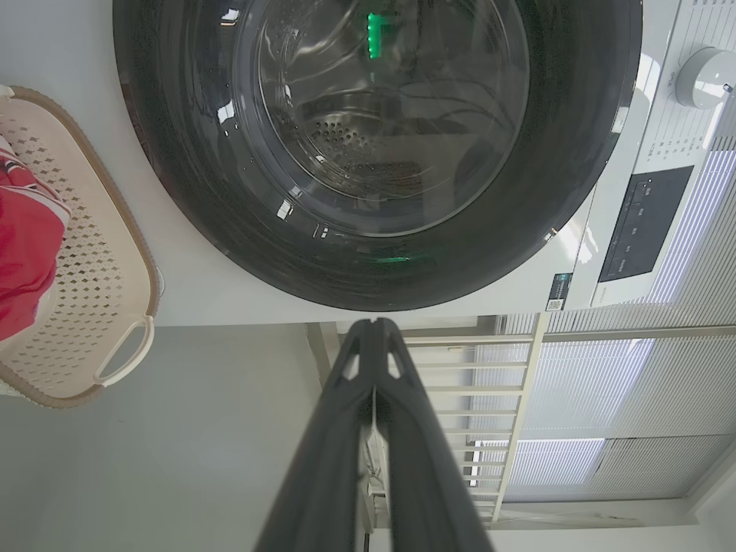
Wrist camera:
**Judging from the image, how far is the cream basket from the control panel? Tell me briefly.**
About 716mm apart.

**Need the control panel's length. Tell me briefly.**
Maybe 152mm.

